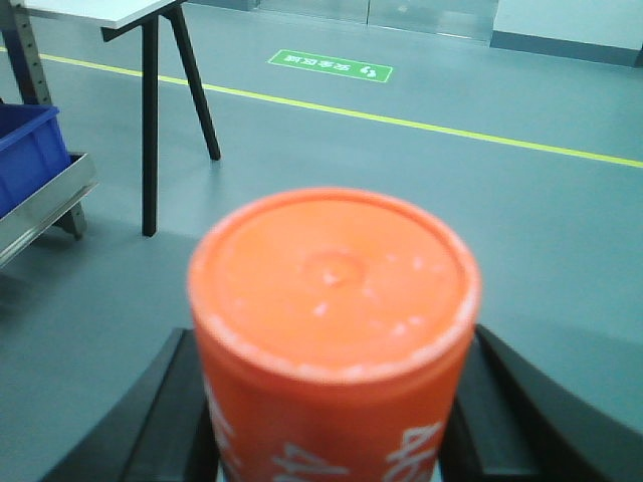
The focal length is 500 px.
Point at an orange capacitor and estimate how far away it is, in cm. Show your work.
Pixel: (333, 301)
Edge pixels: (195, 334), (473, 334)
Apparent span = 473 - 195 = 278 px
Actual span: about 4.5 cm
Distance = focal length * actual span / apparent span = 500 * 4.5 / 278 = 8.1 cm
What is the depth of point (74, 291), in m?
1.46
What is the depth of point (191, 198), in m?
1.85
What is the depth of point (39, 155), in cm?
124.8
